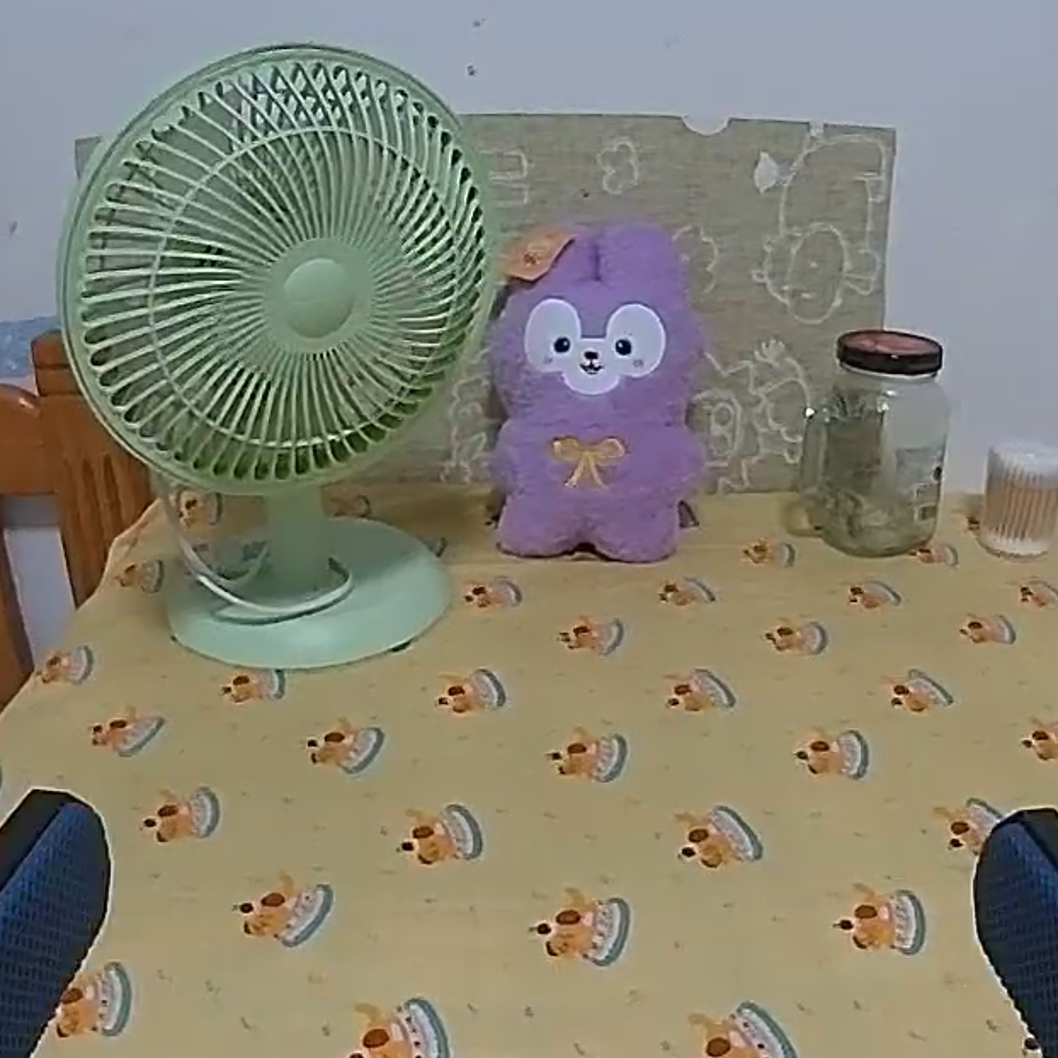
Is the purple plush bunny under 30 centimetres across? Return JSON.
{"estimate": true}
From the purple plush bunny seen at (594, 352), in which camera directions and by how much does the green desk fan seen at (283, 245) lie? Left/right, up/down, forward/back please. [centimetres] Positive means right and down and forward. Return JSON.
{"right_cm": -14.8, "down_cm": -1.8, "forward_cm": -21.8}
